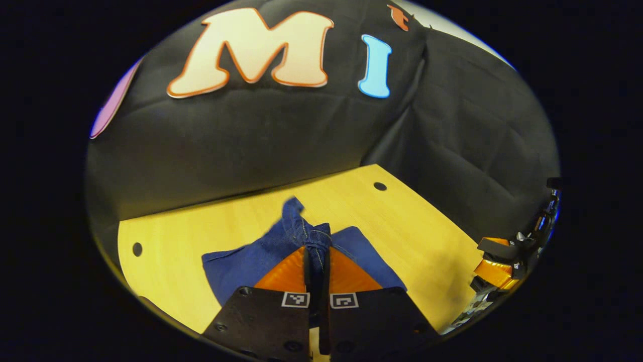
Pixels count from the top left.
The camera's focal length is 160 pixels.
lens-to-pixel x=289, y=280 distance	8.5 centimeters.
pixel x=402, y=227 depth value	42.2 centimeters.
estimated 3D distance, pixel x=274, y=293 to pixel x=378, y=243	36.4 centimeters.
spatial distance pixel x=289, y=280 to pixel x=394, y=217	45.0 centimeters.
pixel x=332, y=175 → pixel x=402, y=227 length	32.7 centimeters.
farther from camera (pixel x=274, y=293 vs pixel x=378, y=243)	Pixel x=378, y=243.
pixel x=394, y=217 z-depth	45.5 centimeters.
